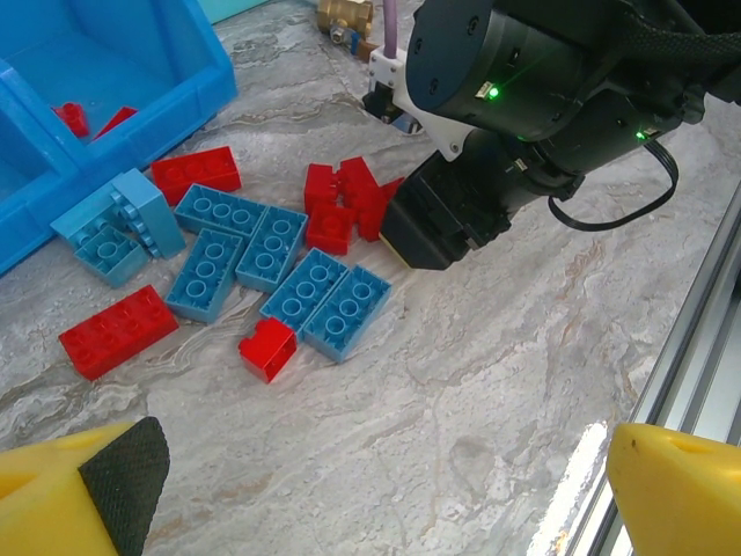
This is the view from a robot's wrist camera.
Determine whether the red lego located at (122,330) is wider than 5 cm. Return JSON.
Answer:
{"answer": false}
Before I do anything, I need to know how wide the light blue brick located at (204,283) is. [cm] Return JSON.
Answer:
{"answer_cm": 3.6}
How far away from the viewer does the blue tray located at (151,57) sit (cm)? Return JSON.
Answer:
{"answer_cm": 42.4}
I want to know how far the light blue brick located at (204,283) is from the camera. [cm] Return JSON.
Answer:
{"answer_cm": 31.4}
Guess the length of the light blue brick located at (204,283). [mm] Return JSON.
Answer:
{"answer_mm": 67}
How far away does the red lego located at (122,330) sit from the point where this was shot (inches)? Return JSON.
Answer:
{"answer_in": 11.6}
